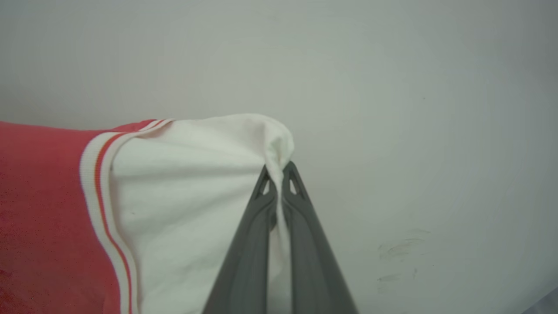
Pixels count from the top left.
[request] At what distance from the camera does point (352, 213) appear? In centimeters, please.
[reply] Close to 36.1 centimeters.
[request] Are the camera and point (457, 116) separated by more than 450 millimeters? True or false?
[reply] False
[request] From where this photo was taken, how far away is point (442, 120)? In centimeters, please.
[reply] It's about 30.9 centimeters away.
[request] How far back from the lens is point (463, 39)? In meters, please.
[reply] Close to 0.255 meters.
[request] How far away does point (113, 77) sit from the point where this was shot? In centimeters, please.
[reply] The depth is 25.4 centimeters.
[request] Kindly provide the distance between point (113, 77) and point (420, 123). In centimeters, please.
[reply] Somewhere around 41.8 centimeters.
